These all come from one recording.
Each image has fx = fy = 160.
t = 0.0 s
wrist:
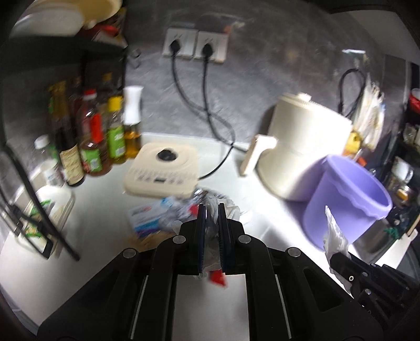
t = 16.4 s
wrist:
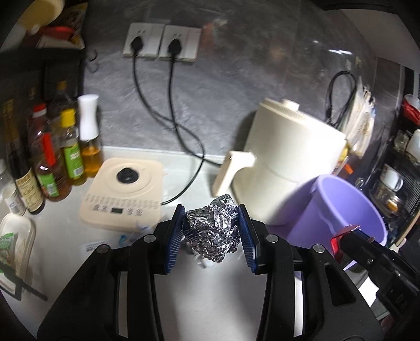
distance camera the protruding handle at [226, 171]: It's roughly 13.5 inches from the lens.
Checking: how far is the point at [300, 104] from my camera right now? Close to 17.3 inches.
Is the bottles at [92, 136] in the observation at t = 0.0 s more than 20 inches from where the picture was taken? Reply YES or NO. NO
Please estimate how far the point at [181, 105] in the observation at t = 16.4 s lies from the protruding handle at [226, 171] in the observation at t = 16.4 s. roughly 8.0 inches
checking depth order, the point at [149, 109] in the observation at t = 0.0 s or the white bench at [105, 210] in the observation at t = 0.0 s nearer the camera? Closer: the white bench at [105, 210] in the observation at t = 0.0 s
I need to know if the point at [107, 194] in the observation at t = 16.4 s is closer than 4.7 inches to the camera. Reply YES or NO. NO
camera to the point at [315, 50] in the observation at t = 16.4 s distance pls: Approximately 13.1 inches.
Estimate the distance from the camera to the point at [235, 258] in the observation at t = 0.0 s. About 2.7 inches.
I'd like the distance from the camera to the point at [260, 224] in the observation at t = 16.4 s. About 3.7 inches.
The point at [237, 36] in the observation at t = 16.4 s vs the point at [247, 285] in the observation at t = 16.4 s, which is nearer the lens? Should be the point at [247, 285] in the observation at t = 16.4 s.
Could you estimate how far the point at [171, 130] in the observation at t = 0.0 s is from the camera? Roughly 19.7 inches from the viewpoint.
